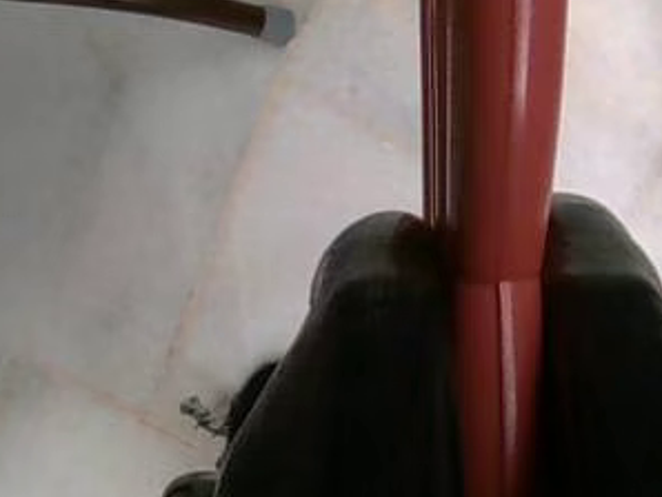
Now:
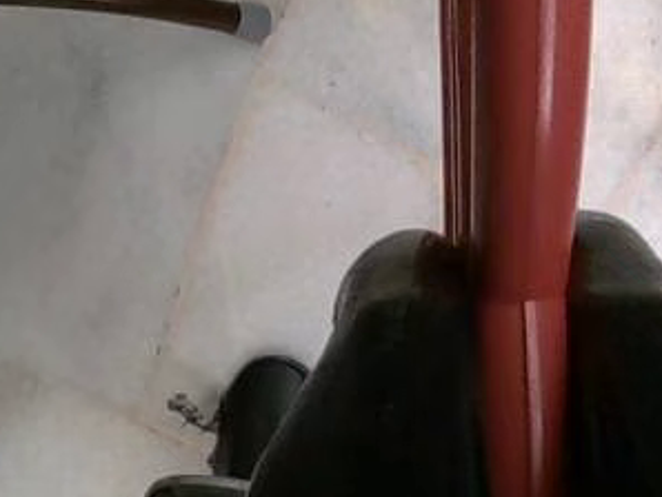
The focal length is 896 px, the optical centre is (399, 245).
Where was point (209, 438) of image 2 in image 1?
[220, 441]
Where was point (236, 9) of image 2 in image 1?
[260, 13]
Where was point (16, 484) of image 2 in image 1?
[23, 482]
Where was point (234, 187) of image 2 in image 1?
[251, 191]
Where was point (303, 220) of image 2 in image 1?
[320, 227]
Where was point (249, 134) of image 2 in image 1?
[269, 138]
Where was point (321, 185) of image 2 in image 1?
[339, 192]
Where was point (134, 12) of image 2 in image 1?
[160, 13]
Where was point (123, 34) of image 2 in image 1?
[144, 33]
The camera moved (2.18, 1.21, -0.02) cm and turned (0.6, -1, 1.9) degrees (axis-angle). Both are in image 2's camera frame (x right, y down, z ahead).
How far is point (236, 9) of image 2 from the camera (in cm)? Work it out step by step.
In image 1: (260, 13)
Lens distortion: small
Corrected for the turn = (260, 13) rotated by (-0.6, 1, -1.9) degrees = (269, 28)
Parallax in x = 269 - 236 = 33 px
Pixels from centre = 269 - 399 = -130 px
Depth = (focal length · move right - pixels from centre · move ahead) / parallax = (896 · 2.18 - (-130) · (-0.02)) / 33 = (1953.28 - 2.6) / 33 = 1950.68 / 33 = 59.1 cm
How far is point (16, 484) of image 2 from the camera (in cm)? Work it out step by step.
In image 1: (23, 482)
Lens distortion: small
Corrected for the turn = (23, 482) rotated by (-0.6, 1, -1.9) degrees = (48, 502)
Parallax in x = 48 - 16 = 32 px
Pixels from centre = 48 - 399 = -351 px
Depth = (focal length · move right - pixels from centre · move ahead) / parallax = (896 · 2.18 - (-351) · (-0.02)) / 32 = (1953.28 - 7.02) / 32 = 1946.26 / 32 = 60.8 cm
